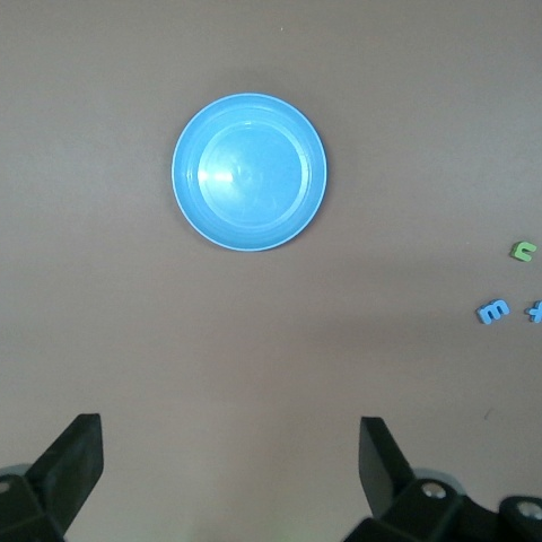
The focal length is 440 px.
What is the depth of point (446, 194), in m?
0.582
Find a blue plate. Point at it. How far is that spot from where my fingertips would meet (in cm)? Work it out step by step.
Where the fingertips would meet: at (230, 441), depth ~ 16.4 cm
Blue plate: at (250, 160), depth ~ 57.7 cm
Ahead = object depth - fingertip depth = 57.7 - 16.4 = 41.3 cm
Right of the fingertips ~ 0.0 cm
Down from the fingertips ~ -21.4 cm
Straight-line distance = sqrt(ahead**2 + right**2 + down**2) = sqrt(41.3**2 + 0.0**2 + (-21.4)**2) = 46.5 cm
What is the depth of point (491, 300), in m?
0.602
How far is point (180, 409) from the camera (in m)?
0.635
